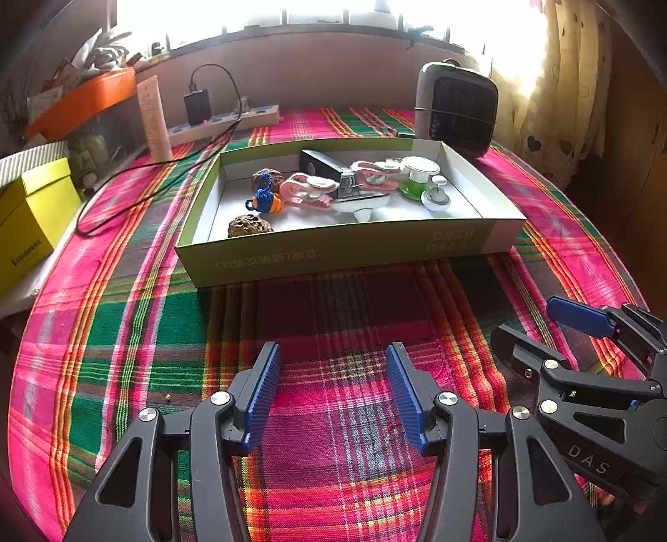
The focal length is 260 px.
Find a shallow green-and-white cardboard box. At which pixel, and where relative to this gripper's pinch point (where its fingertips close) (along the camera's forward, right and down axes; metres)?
(334, 250), offset (0.016, 0.001, -0.053)

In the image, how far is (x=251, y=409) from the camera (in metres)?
0.07

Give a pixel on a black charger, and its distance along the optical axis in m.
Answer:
(197,106), 0.340 m

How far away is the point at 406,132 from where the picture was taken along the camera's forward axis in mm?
366

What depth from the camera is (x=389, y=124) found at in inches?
15.38

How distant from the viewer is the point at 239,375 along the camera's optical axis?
0.296 feet

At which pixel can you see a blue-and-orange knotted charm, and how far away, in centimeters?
[264, 199], 18.6 centimeters

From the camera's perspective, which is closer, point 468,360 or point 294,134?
point 468,360

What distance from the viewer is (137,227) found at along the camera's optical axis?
200mm

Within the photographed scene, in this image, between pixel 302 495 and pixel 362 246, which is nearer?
pixel 302 495

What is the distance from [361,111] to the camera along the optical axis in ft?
1.51

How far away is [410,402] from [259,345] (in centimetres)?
8.4

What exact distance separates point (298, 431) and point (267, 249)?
0.313 ft

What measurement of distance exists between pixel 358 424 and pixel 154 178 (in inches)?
14.70

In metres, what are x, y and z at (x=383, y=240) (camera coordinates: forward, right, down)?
(0.146, 0.029, -0.025)

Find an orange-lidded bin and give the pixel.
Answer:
(84, 100)

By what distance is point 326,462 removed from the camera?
92mm

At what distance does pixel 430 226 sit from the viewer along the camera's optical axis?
5.60 inches

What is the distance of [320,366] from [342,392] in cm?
1.7

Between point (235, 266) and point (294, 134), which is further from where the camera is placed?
point (294, 134)

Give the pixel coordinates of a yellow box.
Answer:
(29,217)

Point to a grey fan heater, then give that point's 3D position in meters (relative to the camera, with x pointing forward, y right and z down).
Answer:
(459, 109), at (0.246, 0.162, -0.225)

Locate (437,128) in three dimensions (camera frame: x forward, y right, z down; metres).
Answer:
(0.272, 0.136, -0.203)
